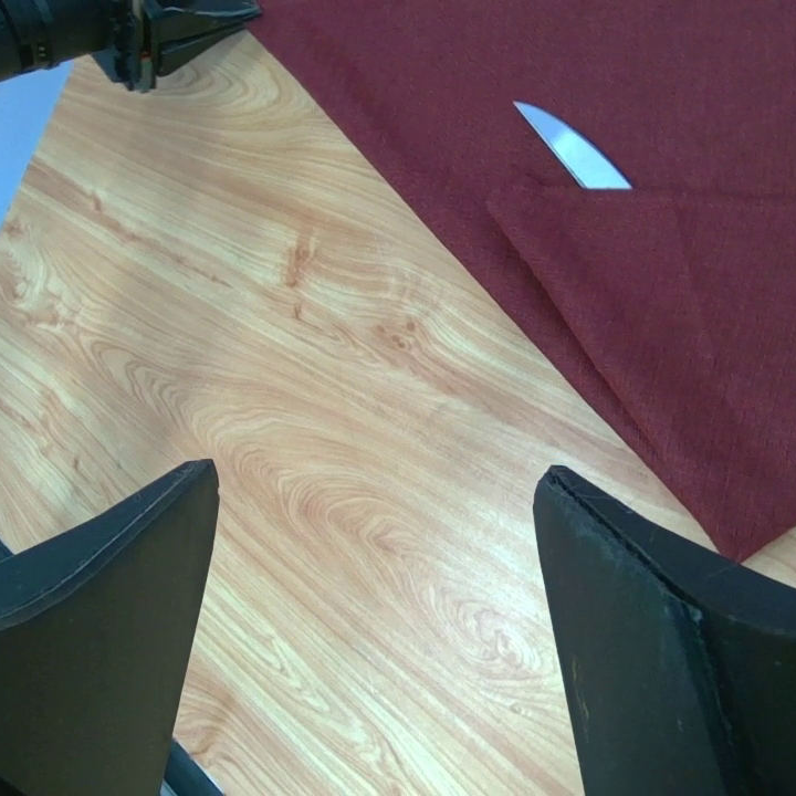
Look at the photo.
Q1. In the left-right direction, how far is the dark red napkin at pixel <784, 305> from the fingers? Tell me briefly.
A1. 17.1 centimeters right to line up with the dark red napkin at pixel <784, 305>.

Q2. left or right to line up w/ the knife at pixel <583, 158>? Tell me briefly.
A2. It's right for the knife at pixel <583, 158>.

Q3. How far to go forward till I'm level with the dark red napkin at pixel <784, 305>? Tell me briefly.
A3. Roughly 13.6 centimeters ahead of the tips.

